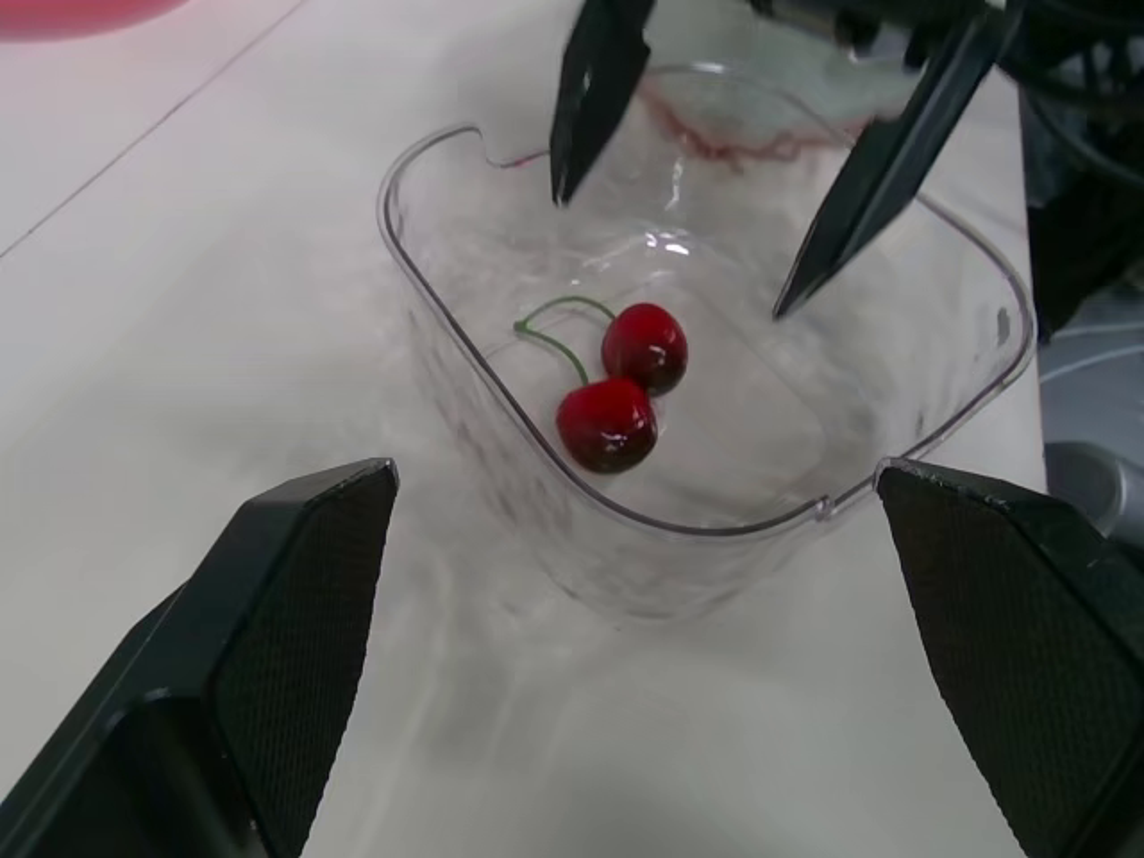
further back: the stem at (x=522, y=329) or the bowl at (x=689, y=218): the bowl
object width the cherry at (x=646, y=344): 0.030 metres
